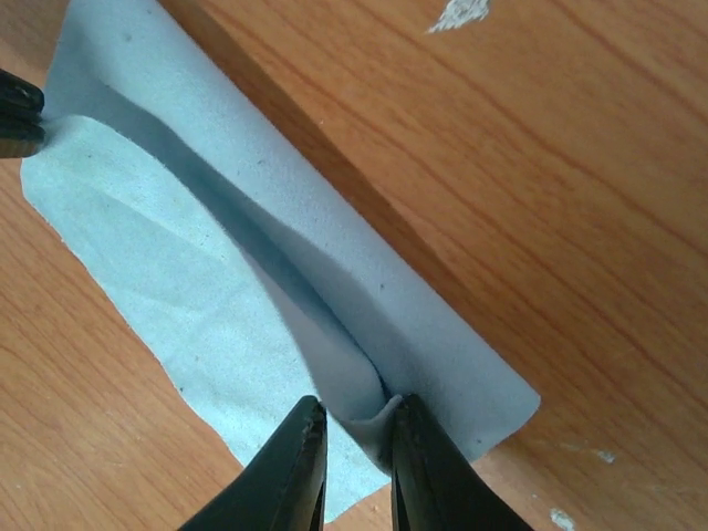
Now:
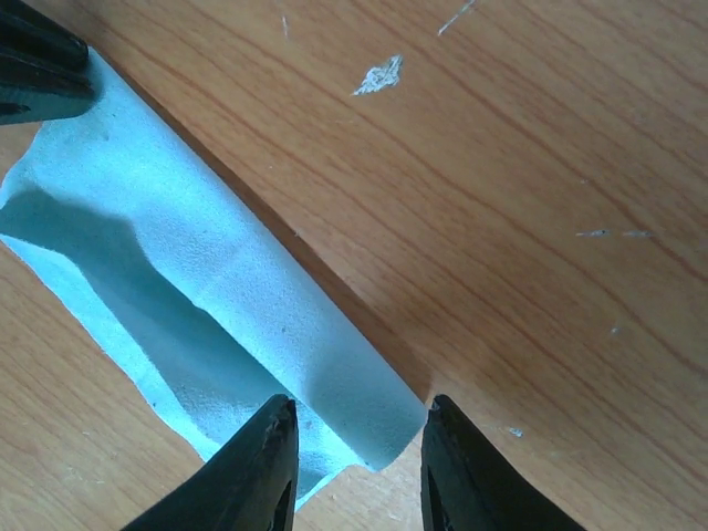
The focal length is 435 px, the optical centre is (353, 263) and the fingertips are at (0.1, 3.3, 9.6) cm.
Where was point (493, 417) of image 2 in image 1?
[578, 436]
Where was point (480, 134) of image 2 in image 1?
[592, 83]
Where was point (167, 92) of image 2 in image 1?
[204, 32]
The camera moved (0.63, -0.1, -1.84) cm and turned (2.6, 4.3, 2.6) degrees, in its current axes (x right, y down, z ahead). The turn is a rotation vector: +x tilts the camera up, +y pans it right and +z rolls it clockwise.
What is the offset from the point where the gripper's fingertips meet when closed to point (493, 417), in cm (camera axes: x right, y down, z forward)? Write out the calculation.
In image 1: (578, 436)
Lens distortion: small
With the camera's turn undone = (578, 436) rotated by (-2.6, -4.3, -2.6) degrees = (550, 443)
Disparity in x = 550 - 493 = 57 px
Pixels from centre = 550 - 353 = 197 px
Depth = (focal length × move right - pixels from centre × move ahead) / disparity = (435 × 0.63 - 197 × (-1.84)) / 57 = (274.05 - (-362.48)) / 57 = 636.53 / 57 = 11.2 cm
Right of the camera = (x - centre x) × depth / focal length = (493 - 353) × 11.2 / 435 = 3.6 cm
Down from the camera = (y - centre y) × depth / focal length = (417 - 263) × 11.2 / 435 = 4.0 cm
Offset = (right, down, depth) - fingertips = (3.6, 4.0, 11.2) - (0.1, 3.3, 9.6) = (3.5, 0.7, 1.6) cm
If I closed now, would that point be between the fingertips? maybe
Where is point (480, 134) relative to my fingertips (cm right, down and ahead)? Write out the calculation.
In image 1: (592, 83)
Lens distortion: small
With the camera's turn undone = (592, 83) rotated by (-2.6, -4.3, -2.6) degrees = (540, 102)
Disparity in x = 540 - 480 = 60 px
Pixels from centre = 540 - 353 = 187 px
Depth = (focal length × move right - pixels from centre × move ahead) / disparity = (435 × 0.63 - 187 × (-1.84)) / 60 = (274.05 - (-344.08)) / 60 = 618.13 / 60 = 10.3 cm
Right of the camera = (x - centre x) × depth / focal length = (480 - 353) × 10.3 / 435 = 3.0 cm
Down from the camera = (y - centre y) × depth / focal length = (134 - 263) × 10.3 / 435 = -3.1 cm
Offset = (right, down, depth) - fingertips = (3.0, -3.1, 10.3) - (0.1, 3.3, 9.6) = (2.9, -6.4, 0.7) cm
If I closed now, would that point be between the fingertips? no
